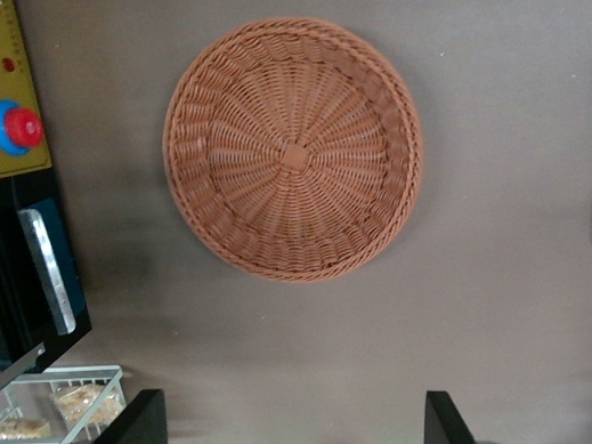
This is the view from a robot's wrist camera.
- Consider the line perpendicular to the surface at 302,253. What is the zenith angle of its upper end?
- 52°
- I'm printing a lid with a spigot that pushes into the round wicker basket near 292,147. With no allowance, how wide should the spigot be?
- 27 cm
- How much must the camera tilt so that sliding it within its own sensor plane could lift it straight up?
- 71°
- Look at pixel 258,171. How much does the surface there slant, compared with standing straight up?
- 87°
